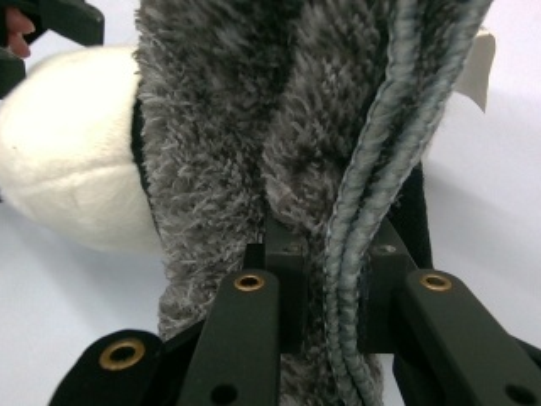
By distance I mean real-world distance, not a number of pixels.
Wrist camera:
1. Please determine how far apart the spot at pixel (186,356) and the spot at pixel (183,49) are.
The estimated distance from the spot at pixel (183,49) to the spot at pixel (186,356) is 0.074m.
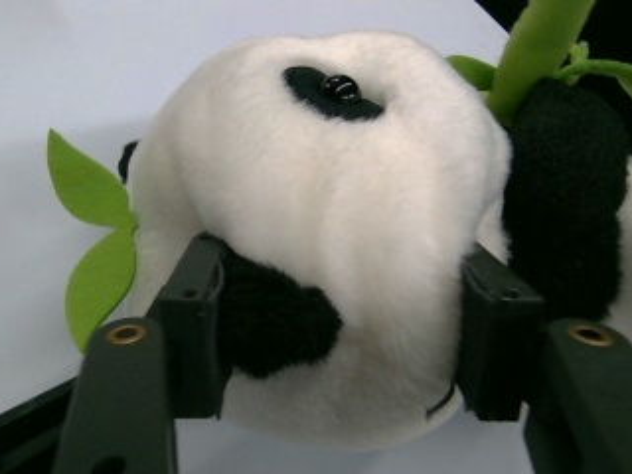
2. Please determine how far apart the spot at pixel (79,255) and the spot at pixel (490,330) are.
The estimated distance from the spot at pixel (490,330) to the spot at pixel (79,255) is 0.157m.
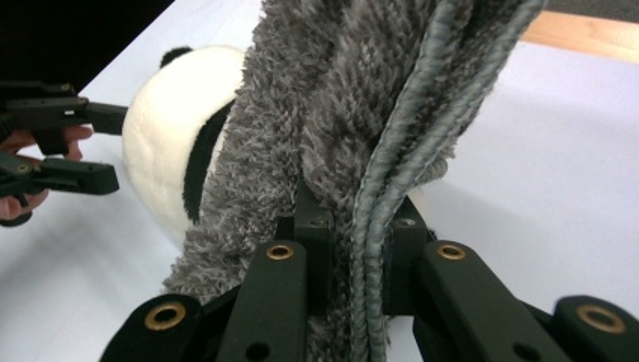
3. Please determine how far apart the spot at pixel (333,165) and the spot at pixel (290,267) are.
The estimated distance from the spot at pixel (290,267) to the spot at pixel (333,165) is 0.032m.
